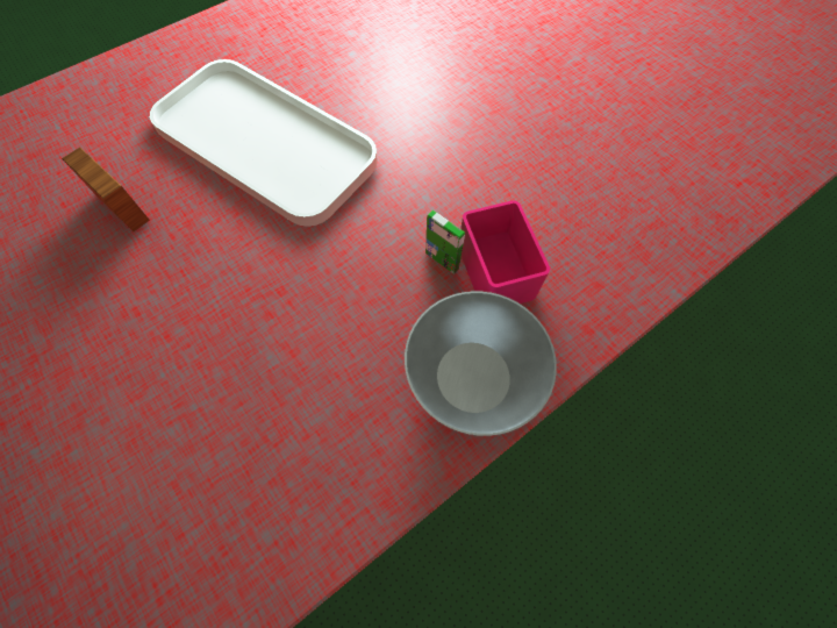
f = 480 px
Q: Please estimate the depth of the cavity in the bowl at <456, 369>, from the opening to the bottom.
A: 1.7 inches
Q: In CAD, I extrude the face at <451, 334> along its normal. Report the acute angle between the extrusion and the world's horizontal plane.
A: 37 degrees
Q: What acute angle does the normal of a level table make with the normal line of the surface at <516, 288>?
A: 90 degrees
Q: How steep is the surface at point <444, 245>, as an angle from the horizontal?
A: 90 degrees
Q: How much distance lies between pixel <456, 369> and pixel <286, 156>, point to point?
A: 10.9 inches
